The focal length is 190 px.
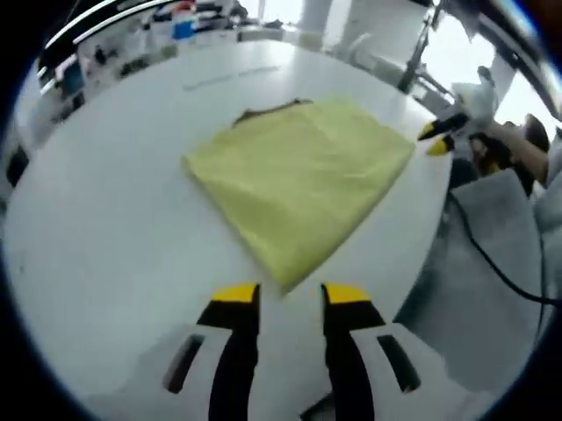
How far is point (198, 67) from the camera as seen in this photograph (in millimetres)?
440

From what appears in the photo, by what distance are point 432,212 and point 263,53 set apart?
0.792 meters

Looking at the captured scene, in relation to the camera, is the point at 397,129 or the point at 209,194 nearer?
the point at 209,194

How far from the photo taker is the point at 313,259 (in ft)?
0.559

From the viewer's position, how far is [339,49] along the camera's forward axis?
1.720 m

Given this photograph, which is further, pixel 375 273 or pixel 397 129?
pixel 397 129

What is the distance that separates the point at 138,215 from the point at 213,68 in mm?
514

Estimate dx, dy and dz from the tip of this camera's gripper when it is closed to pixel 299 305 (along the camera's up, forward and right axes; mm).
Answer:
(-38, 24, 12)

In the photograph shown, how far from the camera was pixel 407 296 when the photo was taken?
0.521 ft

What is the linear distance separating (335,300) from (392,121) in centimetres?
44.4

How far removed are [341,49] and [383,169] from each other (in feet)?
8.084

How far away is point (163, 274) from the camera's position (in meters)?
0.142

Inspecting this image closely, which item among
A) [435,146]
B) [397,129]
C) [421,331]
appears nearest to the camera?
[421,331]

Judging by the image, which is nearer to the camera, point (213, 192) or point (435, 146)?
point (213, 192)

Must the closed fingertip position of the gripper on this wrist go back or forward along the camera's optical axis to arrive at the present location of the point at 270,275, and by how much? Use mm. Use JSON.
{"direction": "forward", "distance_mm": 36}

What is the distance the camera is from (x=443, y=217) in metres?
0.228

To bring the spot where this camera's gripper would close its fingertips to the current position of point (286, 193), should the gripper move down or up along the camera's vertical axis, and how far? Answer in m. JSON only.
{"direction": "up", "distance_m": 0.063}

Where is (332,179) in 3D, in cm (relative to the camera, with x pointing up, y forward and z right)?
(3.2, 22.2, 5.4)

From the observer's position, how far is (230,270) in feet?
0.517

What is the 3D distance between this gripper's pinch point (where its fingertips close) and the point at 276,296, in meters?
0.041

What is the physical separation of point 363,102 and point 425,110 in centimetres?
37.4

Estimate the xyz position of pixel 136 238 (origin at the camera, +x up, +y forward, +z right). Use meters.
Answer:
(-0.036, 0.154, -0.167)

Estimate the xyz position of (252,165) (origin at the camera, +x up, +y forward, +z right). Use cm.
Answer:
(4.7, 21.4, -4.2)

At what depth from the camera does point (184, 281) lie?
0.143 metres

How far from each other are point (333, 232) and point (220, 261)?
0.114 meters

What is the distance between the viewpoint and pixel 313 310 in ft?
0.483

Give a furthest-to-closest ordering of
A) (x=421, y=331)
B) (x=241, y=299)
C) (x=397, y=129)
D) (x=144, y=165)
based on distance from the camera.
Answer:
(x=397, y=129) > (x=144, y=165) > (x=421, y=331) > (x=241, y=299)
